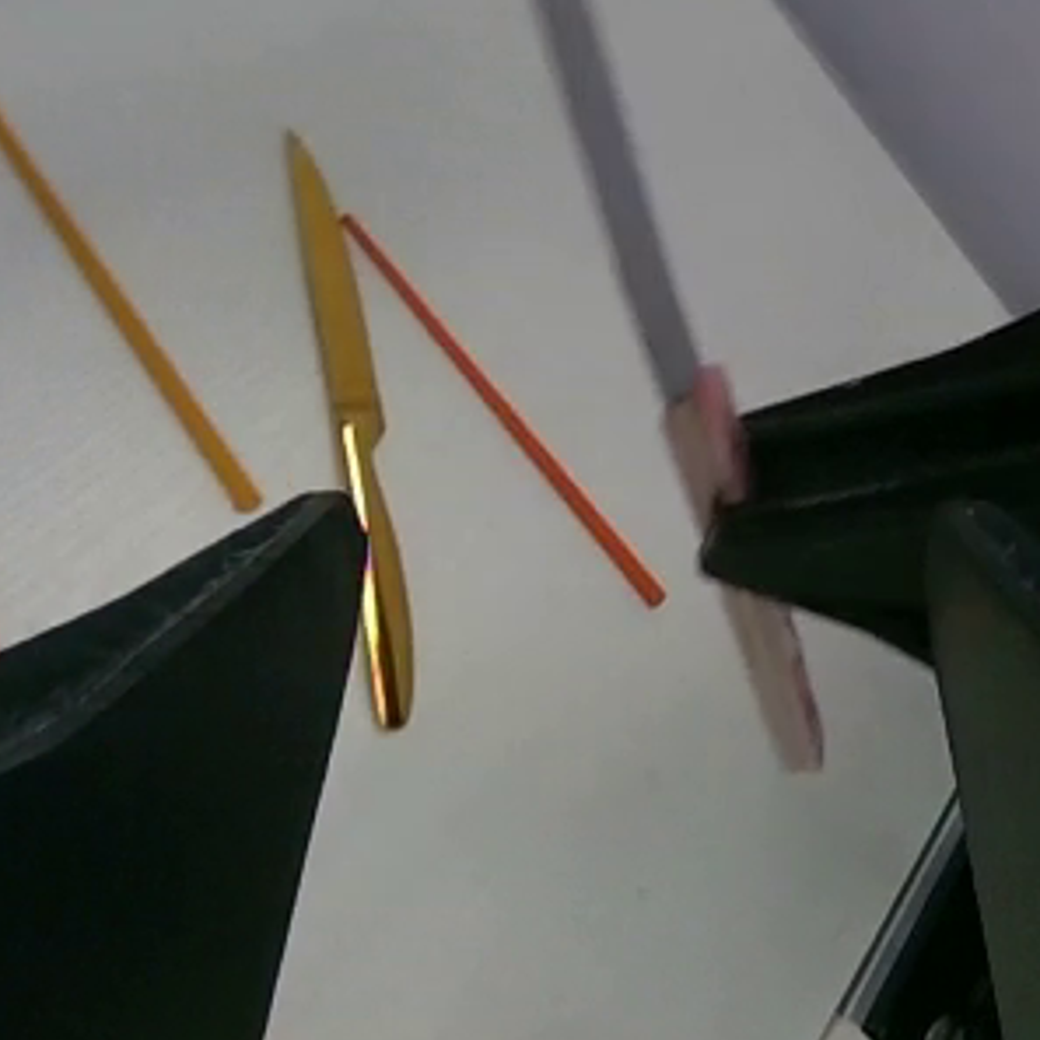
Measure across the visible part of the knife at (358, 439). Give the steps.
Physical size: about 20.0 cm
Edges: (317, 166), (402, 723)
Size in pixels = sqrt((402 - 317)^2 + (723 - 166)^2) = 563 px
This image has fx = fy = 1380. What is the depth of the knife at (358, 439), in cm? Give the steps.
Depth = focal length * physical size / size in pixels = 1380 * 20.0 / 563 = 49.0 cm
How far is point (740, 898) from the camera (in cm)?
50.1
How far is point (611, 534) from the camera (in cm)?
51.8
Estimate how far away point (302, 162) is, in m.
0.495
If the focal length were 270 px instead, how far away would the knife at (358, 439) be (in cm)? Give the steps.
Depth = focal length * physical size / size in pixels = 270 * 20.0 / 563 = 9.6 cm
